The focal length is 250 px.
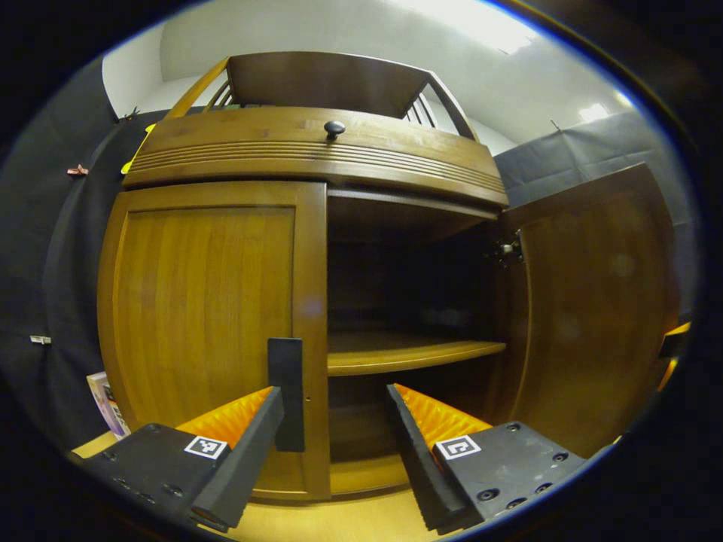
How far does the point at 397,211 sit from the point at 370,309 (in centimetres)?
33.1

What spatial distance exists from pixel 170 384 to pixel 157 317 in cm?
8.5

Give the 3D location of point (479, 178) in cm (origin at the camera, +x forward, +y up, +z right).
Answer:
(31.4, 15.8, 18.4)

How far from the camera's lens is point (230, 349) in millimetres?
197

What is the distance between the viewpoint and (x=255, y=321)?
20.9 cm

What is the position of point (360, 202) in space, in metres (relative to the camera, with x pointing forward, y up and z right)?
(0.291, 0.097, 0.000)

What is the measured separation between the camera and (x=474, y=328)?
1.262 feet

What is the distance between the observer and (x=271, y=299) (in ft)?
0.714

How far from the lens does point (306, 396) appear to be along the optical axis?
20.7 cm

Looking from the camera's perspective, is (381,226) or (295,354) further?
(381,226)

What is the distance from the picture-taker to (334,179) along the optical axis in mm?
257

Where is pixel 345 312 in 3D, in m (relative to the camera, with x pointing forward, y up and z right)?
(0.572, -0.113, -0.038)

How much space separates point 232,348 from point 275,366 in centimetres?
5.9

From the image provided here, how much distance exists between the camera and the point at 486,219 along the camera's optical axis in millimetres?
337

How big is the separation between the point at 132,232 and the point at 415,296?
604mm

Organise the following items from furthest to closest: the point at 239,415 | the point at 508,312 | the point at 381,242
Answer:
1. the point at 381,242
2. the point at 508,312
3. the point at 239,415

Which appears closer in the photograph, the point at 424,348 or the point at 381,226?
the point at 424,348

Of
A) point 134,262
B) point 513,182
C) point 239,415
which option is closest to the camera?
point 239,415

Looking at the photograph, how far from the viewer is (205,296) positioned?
0.198 metres

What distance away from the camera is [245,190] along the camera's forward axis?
0.222 m

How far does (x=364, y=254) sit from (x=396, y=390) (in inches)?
19.11

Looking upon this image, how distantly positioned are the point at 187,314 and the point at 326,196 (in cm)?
20.3

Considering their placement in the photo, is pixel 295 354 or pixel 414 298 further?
pixel 414 298
